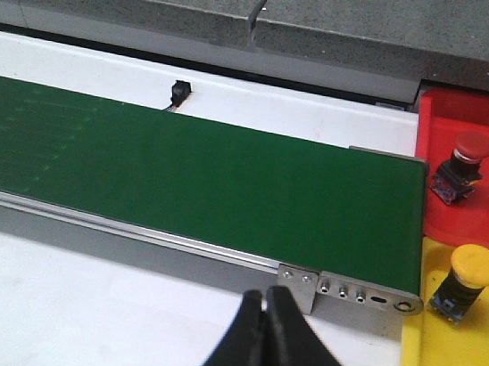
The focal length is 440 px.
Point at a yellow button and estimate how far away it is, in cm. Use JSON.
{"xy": [476, 264], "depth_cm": 34.4}
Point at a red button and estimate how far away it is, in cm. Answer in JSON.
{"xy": [474, 144], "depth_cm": 43.3}
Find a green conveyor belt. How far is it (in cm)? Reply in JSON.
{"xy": [294, 200], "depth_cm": 39.2}
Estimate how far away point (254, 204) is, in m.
0.388
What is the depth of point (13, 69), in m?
0.624
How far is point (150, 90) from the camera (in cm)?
60.2
